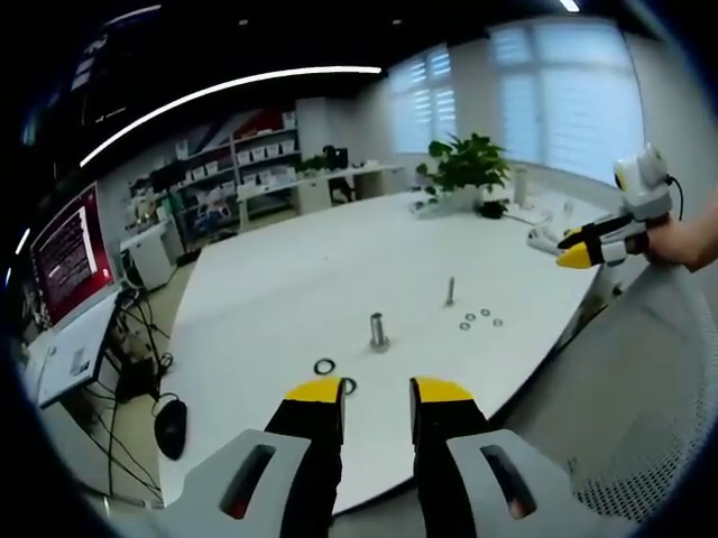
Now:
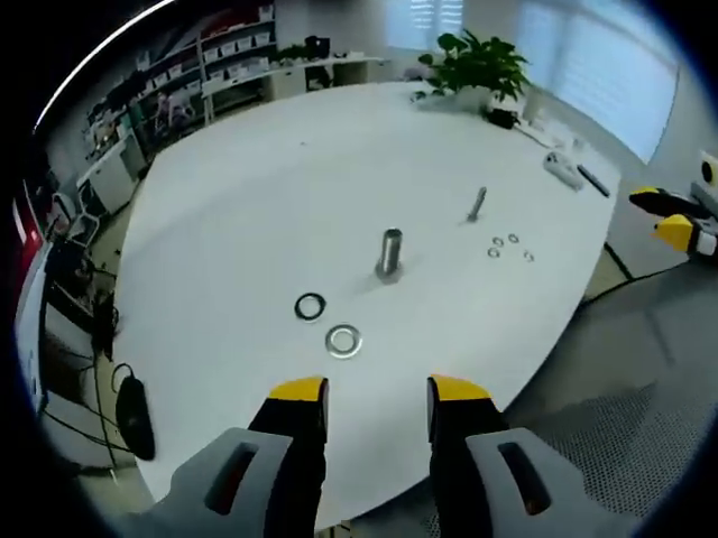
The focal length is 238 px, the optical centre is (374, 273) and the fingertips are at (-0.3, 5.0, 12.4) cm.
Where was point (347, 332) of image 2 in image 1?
[348, 383]
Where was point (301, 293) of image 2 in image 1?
[318, 359]
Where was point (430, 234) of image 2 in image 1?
[413, 318]
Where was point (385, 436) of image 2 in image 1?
[372, 450]
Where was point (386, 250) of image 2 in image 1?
[374, 328]
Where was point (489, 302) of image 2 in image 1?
[457, 360]
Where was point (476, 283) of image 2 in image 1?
[447, 348]
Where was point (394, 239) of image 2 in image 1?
[377, 319]
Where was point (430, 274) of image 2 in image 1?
[412, 344]
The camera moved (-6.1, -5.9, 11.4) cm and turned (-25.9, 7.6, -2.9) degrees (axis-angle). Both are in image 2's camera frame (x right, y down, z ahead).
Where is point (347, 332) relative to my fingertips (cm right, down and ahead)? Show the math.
Same point in image 1: (348, 383)
Lens distortion: too large to triangulate
Depth ~ 24.1 cm
Right of the camera ~ -2.7 cm
Down from the camera ~ 6.2 cm
Offset = (right, down, depth) - fingertips = (-2.7, 6.2, 24.1) - (-0.3, 5.0, 12.4) = (-2.4, 1.2, 11.7) cm
Is that point where the fingertips would close? no
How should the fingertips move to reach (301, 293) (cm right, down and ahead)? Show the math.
Same point in image 1: (318, 359)
Lens distortion: too large to triangulate
Depth ~ 26.5 cm
Right of the camera ~ -8.4 cm
Down from the camera ~ 2.3 cm
Offset = (right, down, depth) - fingertips = (-8.4, 2.3, 26.5) - (-0.3, 5.0, 12.4) = (-8.1, -2.7, 14.1) cm
Is that point where the fingertips would close? no
